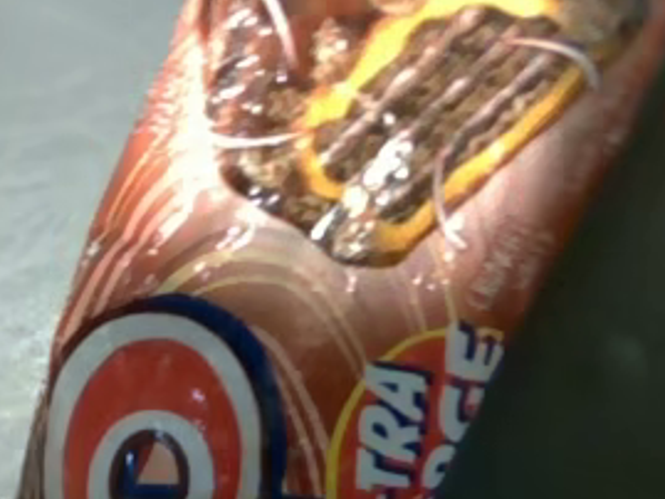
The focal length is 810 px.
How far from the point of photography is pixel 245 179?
0.07 meters

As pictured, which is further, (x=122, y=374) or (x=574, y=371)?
(x=574, y=371)

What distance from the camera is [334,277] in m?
0.07

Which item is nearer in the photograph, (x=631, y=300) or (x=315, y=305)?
(x=315, y=305)

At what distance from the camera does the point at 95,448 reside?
2.80 inches

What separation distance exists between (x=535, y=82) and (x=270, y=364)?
1.28 inches

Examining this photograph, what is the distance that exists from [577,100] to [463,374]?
25 mm

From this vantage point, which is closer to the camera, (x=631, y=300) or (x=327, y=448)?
(x=327, y=448)

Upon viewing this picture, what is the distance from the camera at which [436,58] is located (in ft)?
0.23

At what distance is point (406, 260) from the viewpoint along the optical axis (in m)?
0.07

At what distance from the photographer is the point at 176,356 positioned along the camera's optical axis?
70mm

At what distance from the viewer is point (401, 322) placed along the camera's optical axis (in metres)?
0.07

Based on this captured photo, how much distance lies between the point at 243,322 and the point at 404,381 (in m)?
0.01

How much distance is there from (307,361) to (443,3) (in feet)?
0.11

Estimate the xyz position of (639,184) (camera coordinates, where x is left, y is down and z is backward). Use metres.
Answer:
(-0.032, -0.007, -0.091)

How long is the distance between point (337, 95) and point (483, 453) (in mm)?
47

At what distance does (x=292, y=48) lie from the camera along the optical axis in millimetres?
69

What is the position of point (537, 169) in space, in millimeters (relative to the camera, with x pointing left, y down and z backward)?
(-17, -7, -72)

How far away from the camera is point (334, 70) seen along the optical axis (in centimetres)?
6.9

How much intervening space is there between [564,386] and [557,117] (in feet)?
0.12

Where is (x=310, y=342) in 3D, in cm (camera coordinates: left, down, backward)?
(0.2, 0.8, -6.9)
